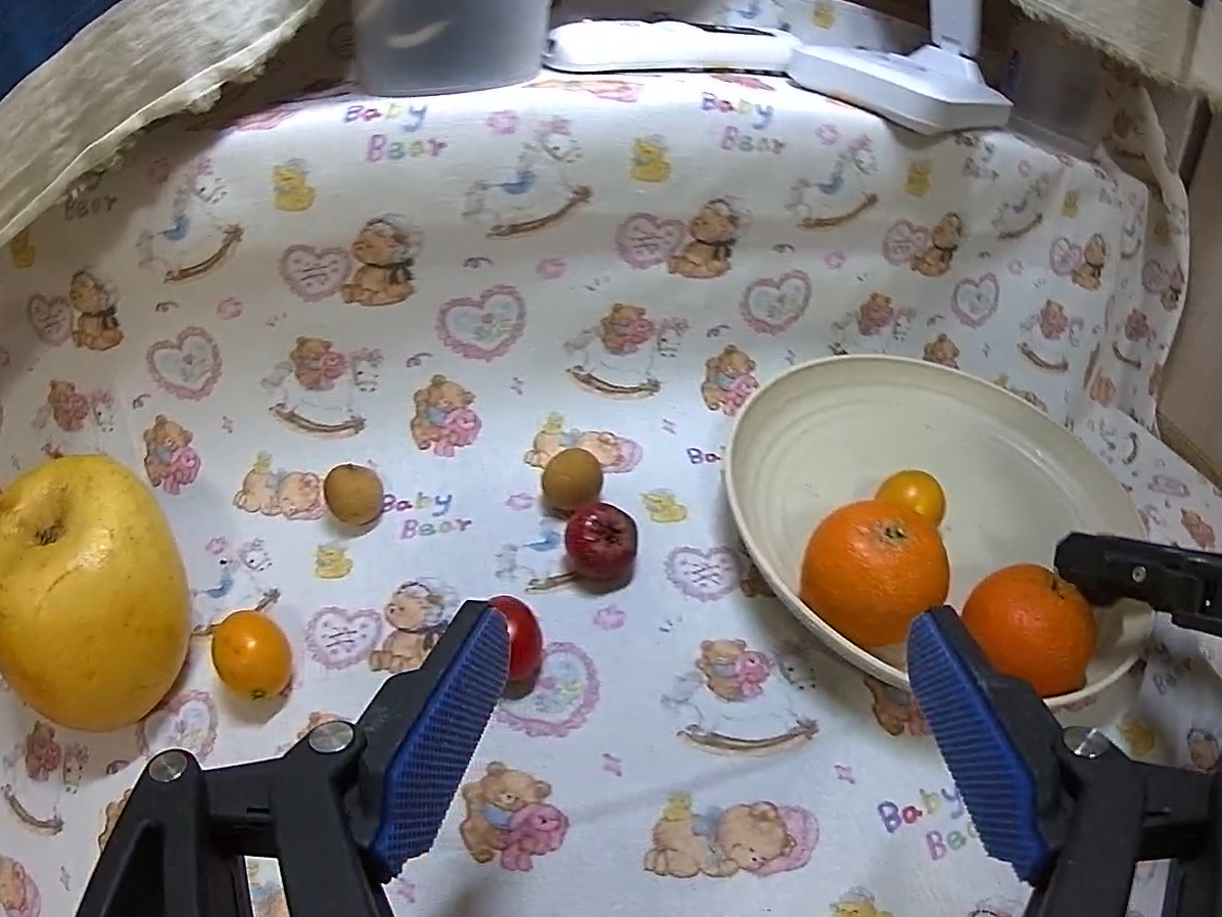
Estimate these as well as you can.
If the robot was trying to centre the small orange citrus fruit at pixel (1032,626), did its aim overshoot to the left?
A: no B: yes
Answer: B: yes
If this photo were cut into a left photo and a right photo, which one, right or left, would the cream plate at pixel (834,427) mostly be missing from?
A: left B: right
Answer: A: left
